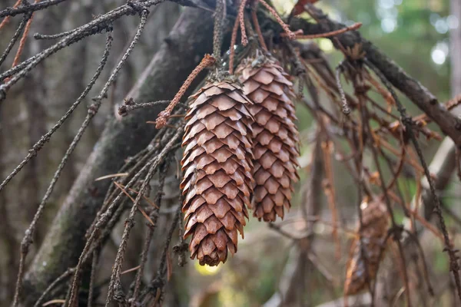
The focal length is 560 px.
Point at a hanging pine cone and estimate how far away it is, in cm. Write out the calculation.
Location: (216, 170)
Edge pixels: (211, 264), (220, 81)
Size in the image = √((220 - 211)² + (264 - 81)²) = 183 px
True size ≈ 11.3 cm
Distance = focal length · true size / size in the image = 560 · 11.3 / 183 = 34.6 cm
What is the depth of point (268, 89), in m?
0.391
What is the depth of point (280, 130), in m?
0.388
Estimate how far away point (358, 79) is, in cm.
50.7
